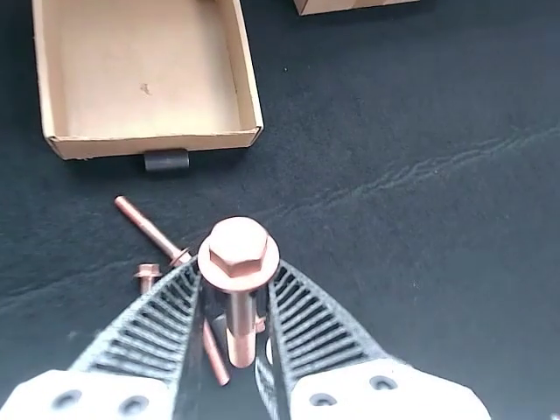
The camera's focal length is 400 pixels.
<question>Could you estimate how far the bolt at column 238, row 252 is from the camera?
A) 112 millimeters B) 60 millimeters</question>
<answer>A) 112 millimeters</answer>
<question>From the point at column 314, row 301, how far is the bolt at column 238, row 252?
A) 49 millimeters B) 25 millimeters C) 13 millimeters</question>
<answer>B) 25 millimeters</answer>
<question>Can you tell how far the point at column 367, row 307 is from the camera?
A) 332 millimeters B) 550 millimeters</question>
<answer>A) 332 millimeters</answer>
